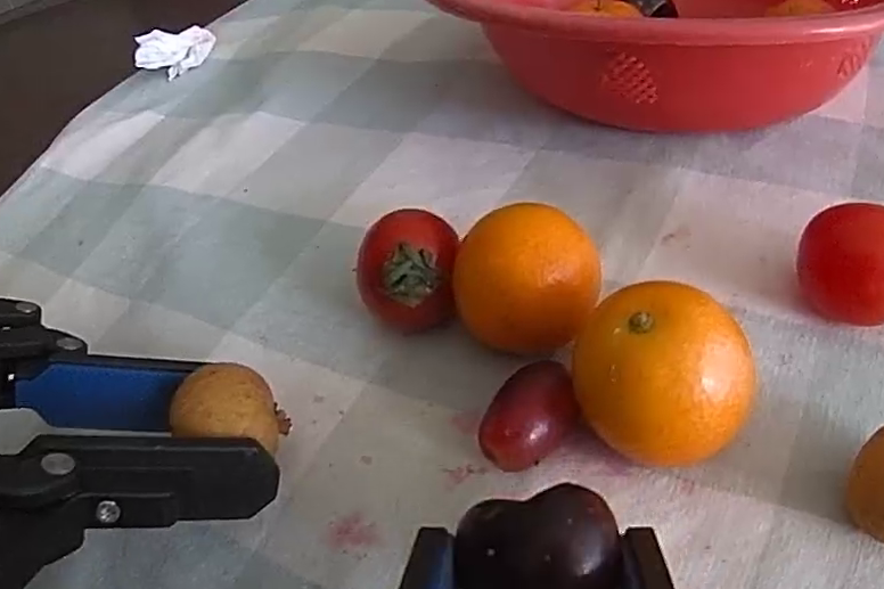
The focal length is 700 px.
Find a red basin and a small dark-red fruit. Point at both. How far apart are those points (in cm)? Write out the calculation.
Red basin: at (677, 72), depth ≈ 18.6 cm
Small dark-red fruit: at (525, 416), depth ≈ 15.0 cm
Gap in the image plane ≈ 10.5 cm
Depth gap = 18.6 − 15.0 = 3.6 cm
Distance = √(gap in the image plane² + depth gap²) = √(10.5² + 3.6²) = 11.1 cm
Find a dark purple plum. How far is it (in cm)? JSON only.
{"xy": [540, 550], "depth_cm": 11.0}
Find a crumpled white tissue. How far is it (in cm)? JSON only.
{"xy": [176, 49], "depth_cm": 33.0}
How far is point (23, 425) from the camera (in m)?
0.191
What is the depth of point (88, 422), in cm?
14.9
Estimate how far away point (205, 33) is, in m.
0.339
